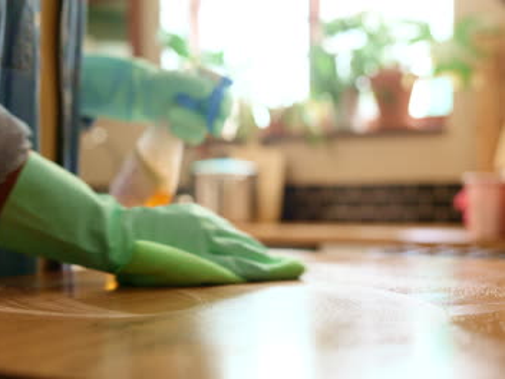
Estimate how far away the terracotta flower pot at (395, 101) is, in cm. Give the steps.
Endpoints: (392, 65), (392, 130)
Physical span ~ 25.0 cm
Span in the image = 130 - 65 = 65 px
Focal length ~ 650 px
Depth = focal length * physical span / span in the image = 650 * 25.0 / 65 = 250.0 cm
